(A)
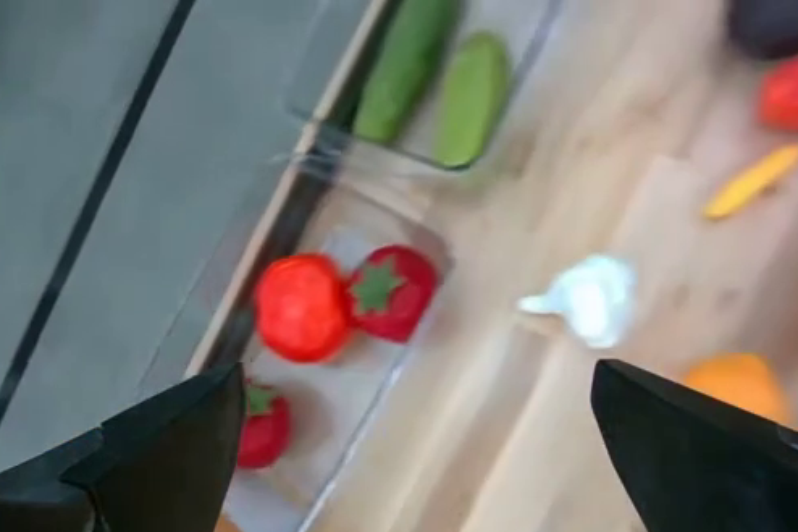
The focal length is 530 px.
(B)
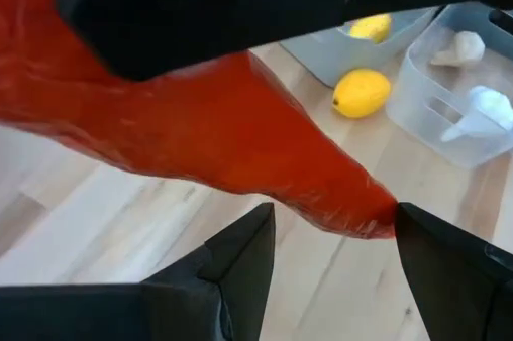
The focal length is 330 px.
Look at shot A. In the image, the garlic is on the right.
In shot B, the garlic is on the right.
